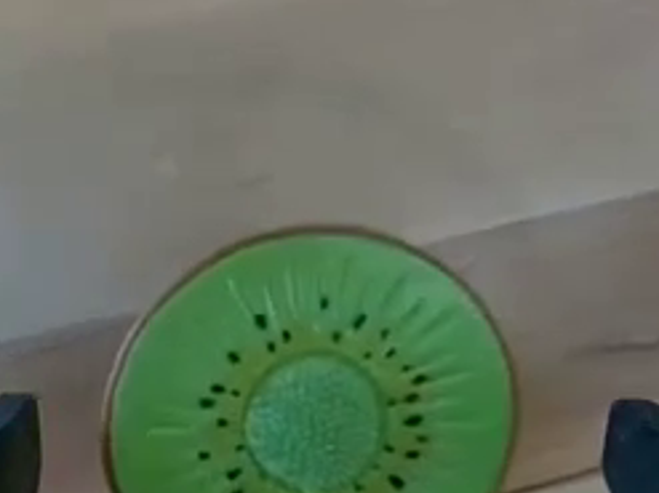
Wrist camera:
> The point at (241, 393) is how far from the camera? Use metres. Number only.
0.102
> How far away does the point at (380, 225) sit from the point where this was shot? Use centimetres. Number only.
13.8
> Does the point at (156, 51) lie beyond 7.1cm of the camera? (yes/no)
Yes
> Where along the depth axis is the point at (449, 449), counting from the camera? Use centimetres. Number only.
10.7
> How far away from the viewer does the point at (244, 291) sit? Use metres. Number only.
0.102
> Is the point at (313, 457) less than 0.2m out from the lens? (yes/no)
Yes
